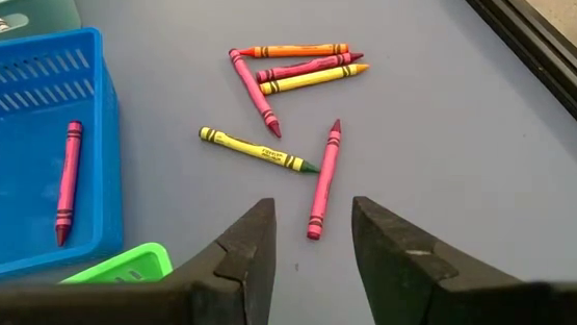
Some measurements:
Consider two statements: the pink crayon located at column 315, row 226 is to the right of the red crayon located at column 75, row 131, and the pink crayon located at column 315, row 226 is to the left of the red crayon located at column 75, row 131. Which statement holds, the first claim or the second claim?
The first claim.
After a quarter turn counterclockwise, is the yellow crayon located at column 271, row 88 above or below the red crayon located at column 75, row 131?
Above.
Moving the blue basket located at column 30, row 83 which way, left or right, would make it more off-centre in the picture?
Left.
In a selfie-style mirrored version of this photo, is the blue basket located at column 30, row 83 on the left side?
No.
